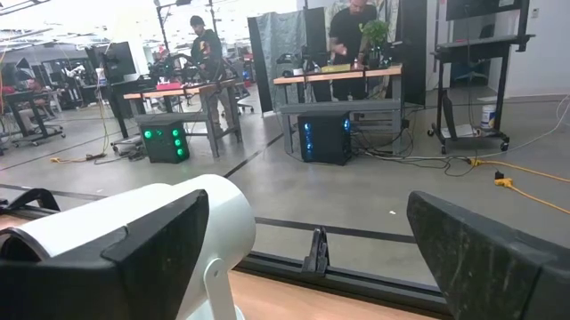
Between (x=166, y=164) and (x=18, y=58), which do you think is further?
(x=18, y=58)

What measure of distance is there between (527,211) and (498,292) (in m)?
2.259

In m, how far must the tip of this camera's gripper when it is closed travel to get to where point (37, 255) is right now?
0.132

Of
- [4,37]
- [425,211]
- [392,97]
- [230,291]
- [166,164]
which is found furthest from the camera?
[4,37]

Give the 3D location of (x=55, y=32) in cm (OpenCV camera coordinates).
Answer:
(-339.4, -188.8, 419.2)

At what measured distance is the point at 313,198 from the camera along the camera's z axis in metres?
2.227

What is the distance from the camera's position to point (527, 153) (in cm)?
251.4

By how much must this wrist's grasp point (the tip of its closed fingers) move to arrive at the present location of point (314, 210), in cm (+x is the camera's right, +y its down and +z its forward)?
(19.0, 33.5, 195.2)

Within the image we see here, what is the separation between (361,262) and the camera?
1.513 m

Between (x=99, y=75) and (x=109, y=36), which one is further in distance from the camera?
(x=109, y=36)

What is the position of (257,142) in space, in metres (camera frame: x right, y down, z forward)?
(-0.356, -0.224, 3.575)

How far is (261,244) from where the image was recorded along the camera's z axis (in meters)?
1.774

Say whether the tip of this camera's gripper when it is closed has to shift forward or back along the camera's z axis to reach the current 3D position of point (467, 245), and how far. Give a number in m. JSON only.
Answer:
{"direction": "back", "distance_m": 0.030}

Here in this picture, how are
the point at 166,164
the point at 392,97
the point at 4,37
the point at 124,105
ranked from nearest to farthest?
the point at 392,97 < the point at 166,164 < the point at 124,105 < the point at 4,37

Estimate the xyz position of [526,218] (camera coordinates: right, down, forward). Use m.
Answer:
(1.445, 0.347, 1.717)

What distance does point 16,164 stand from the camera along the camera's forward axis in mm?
3801

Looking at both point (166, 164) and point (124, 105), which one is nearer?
point (166, 164)

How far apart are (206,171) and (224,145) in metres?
0.777

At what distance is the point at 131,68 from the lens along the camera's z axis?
3.446m

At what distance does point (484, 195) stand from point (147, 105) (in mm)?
3636

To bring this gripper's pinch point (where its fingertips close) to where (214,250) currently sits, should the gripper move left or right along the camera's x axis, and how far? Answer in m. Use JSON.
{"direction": "left", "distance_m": 0.062}

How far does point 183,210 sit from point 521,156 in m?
3.139

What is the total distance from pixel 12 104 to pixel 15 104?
0.145 ft

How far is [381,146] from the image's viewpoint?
119.97 inches

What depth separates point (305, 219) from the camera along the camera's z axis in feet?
6.487

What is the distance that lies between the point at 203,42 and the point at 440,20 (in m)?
2.786

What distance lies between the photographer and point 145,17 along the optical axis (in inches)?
152.78
